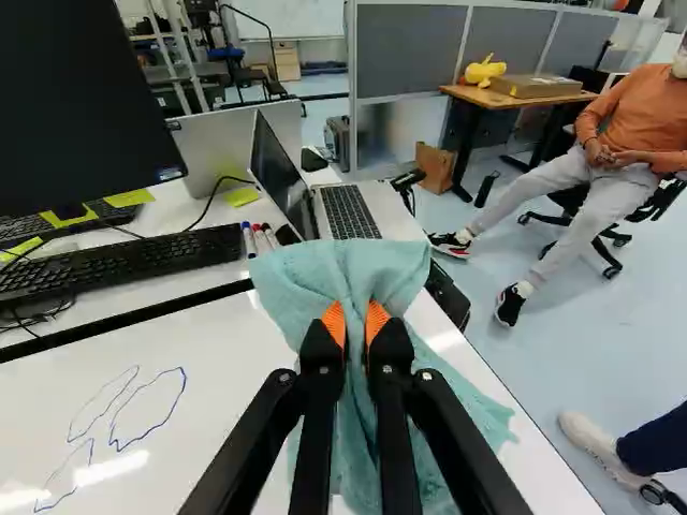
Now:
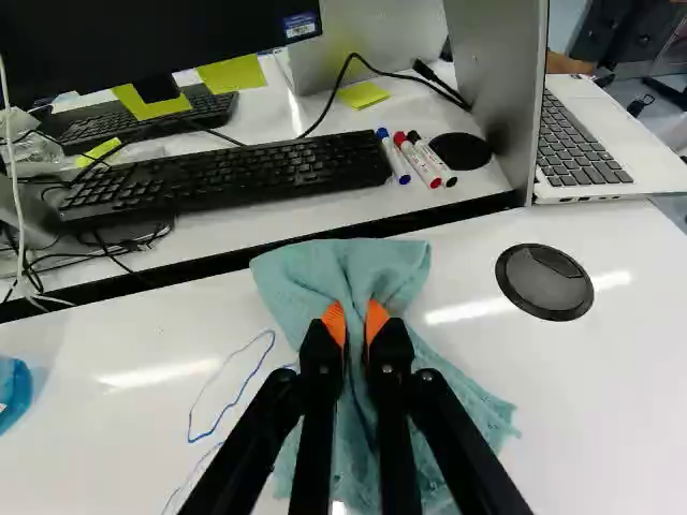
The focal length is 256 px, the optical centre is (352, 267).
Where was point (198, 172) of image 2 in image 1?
[98, 261]
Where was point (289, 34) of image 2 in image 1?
[162, 178]
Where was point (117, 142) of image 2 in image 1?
[38, 240]
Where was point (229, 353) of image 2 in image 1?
[104, 383]
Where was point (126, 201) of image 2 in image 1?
[39, 285]
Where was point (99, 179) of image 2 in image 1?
[19, 271]
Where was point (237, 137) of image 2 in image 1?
[138, 232]
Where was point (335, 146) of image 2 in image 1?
[207, 236]
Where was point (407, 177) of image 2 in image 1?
[253, 254]
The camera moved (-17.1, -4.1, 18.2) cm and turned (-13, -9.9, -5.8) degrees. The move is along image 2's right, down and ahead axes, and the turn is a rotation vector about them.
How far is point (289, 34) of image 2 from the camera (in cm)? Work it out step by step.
In image 1: (162, 178)
Lens distortion: small
Without the rotation = (162, 178) rotated by (13, 9.9, 5.8) degrees = (219, 103)
Parallax in x = 219 - 289 = -70 px
Pixels from centre = 219 - 352 = -133 px
Depth = (focal length · move right - pixels from centre · move ahead) / parallax = (256 · (-17.1) - (-133) · 18.2) / (-70) = (-4377.6 - (-2420.6)) / (-70) = -1957 / (-70) = 28.0 cm
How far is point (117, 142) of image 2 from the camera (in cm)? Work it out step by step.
In image 1: (38, 240)
Lens distortion: too large to triangulate
Depth by eye ≈ 42.6 cm
